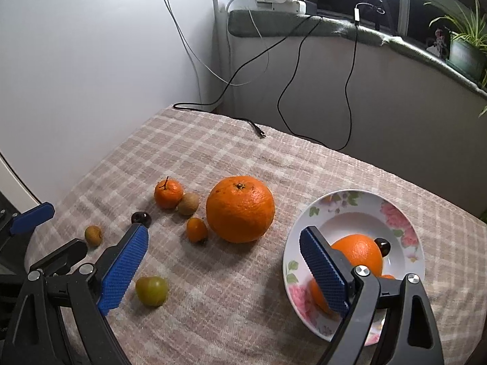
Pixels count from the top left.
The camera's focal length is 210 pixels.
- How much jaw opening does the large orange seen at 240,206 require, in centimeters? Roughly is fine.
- The large orange seen at 240,206: about 7 cm.
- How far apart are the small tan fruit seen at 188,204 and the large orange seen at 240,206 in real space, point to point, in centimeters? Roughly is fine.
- 8 cm or so.
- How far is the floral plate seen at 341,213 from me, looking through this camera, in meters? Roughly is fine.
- Looks like 0.21 m.
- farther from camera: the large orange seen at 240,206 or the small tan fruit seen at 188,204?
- The small tan fruit is further away.
